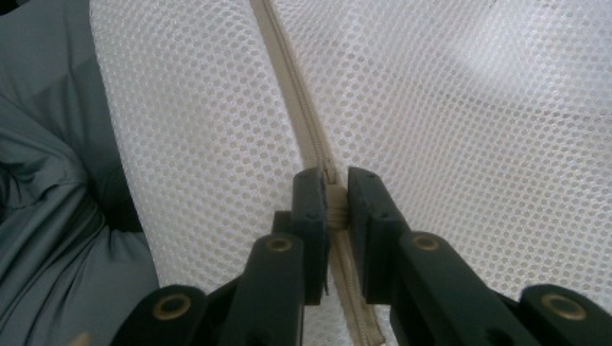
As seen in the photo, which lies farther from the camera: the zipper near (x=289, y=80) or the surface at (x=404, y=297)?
zipper near (x=289, y=80)

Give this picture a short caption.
A black gripper works at a zipper on white mesh fabric.

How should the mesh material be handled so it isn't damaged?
Gently, without snagging or tearing it.

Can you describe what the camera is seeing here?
Two black gripper jaws are closed around part of a beige zipper on a piece of white mesh fabric. Folds of dark grey-green cloth show on the left side.

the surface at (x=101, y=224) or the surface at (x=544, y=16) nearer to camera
surface at (x=544, y=16)

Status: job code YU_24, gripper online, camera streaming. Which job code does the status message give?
YU_24

